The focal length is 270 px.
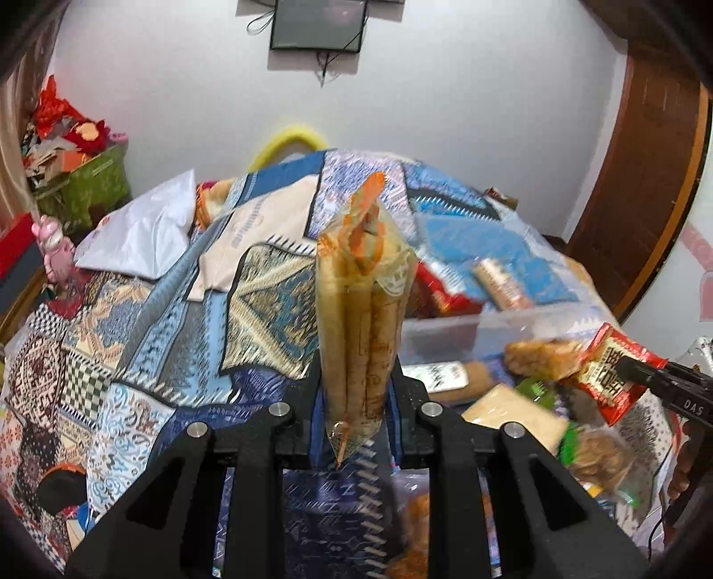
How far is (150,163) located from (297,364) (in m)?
1.538

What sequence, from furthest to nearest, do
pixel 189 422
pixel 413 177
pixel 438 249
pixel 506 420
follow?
1. pixel 413 177
2. pixel 438 249
3. pixel 189 422
4. pixel 506 420

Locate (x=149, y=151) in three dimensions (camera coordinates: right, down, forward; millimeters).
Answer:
(-1118, -729, 1015)

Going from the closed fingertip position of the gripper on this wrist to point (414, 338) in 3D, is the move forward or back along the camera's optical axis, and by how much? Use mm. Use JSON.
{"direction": "forward", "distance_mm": 69}

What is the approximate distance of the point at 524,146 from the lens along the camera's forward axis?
1.301 m

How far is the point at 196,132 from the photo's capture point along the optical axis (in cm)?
103.3

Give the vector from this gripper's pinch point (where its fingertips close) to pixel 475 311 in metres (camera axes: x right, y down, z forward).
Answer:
(0.094, -0.016, 0.073)

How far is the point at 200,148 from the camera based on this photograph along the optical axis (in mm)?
1094

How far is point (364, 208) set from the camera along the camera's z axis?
0.069m

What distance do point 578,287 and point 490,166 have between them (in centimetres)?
130.4

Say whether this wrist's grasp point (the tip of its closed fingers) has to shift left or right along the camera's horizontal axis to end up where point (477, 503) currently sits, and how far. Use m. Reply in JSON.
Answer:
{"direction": "right", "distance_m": 0.026}

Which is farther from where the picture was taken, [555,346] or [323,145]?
[323,145]

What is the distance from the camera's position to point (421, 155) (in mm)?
1320

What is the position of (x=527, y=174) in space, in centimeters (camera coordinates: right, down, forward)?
(112.2, -74.6, 144.1)

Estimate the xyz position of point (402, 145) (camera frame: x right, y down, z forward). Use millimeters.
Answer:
(232, -738, 1277)

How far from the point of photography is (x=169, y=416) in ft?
0.636

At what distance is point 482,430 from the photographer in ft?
0.214

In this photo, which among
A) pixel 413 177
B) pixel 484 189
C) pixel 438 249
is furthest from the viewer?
pixel 484 189

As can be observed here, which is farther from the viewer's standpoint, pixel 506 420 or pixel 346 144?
pixel 346 144

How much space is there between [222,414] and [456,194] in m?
0.567

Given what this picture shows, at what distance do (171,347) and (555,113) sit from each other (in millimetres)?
2069

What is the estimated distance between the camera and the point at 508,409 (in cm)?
16.3

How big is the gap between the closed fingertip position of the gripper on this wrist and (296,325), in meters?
0.168

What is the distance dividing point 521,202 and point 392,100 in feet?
3.710

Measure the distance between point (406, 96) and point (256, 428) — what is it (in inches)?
56.76

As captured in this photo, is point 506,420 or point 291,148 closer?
point 506,420

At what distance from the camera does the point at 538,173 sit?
1433mm
